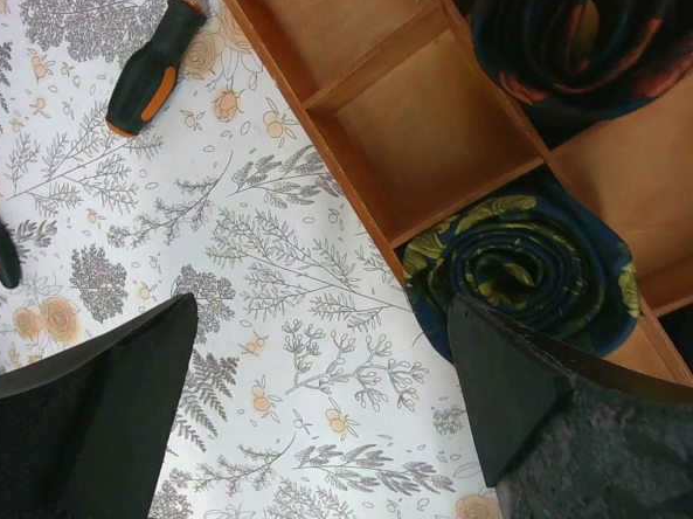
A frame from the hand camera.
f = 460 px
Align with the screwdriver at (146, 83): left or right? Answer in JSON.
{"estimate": "left"}

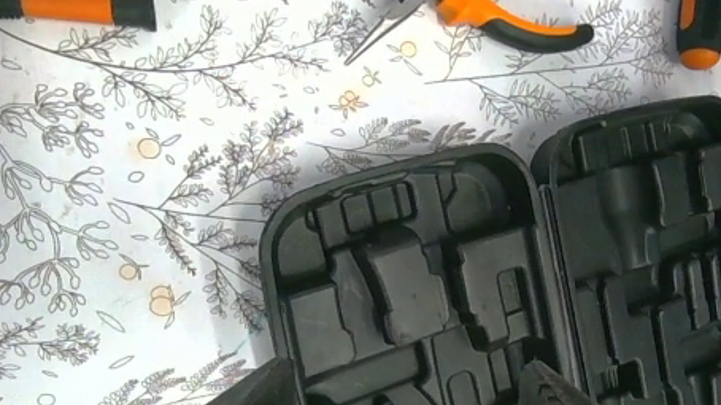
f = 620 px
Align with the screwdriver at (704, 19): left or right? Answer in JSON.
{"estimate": "right"}

